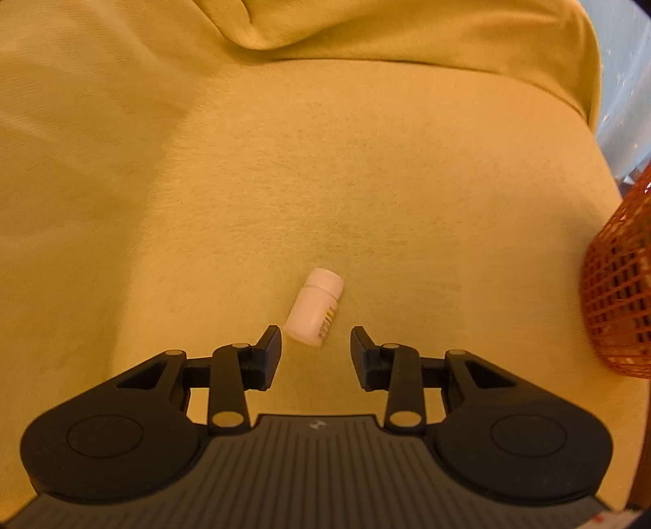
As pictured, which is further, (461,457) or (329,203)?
(329,203)

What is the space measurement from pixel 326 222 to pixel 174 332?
0.150m

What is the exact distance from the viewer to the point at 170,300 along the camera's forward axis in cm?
22.9

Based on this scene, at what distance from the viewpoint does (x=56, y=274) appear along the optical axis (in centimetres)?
16.1

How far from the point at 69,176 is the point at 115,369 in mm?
163

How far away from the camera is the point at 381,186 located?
25.0 centimetres

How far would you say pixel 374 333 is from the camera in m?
0.202

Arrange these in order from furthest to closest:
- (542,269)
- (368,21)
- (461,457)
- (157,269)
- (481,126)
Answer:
(368,21)
(481,126)
(157,269)
(542,269)
(461,457)

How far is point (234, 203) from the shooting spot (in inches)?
10.23

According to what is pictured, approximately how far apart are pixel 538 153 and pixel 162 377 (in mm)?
366

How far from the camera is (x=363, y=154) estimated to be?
267 mm

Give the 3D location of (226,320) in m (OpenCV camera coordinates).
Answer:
(-0.070, 0.042, 0.218)

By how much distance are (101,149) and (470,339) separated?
1.069ft

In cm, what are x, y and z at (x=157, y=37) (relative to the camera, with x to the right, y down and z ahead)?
(-17.1, -23.9, 22.0)

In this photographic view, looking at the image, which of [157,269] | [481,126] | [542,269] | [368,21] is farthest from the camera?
[368,21]

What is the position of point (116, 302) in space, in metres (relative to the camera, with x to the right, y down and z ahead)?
(-0.182, 0.034, 0.228)

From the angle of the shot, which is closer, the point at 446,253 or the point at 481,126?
the point at 446,253

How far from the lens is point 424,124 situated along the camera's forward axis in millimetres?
279

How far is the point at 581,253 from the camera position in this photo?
203 mm

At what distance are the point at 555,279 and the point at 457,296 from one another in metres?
0.096

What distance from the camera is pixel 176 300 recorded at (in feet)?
0.750

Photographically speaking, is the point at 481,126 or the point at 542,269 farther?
the point at 481,126

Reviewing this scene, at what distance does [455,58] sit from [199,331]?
44.2 centimetres
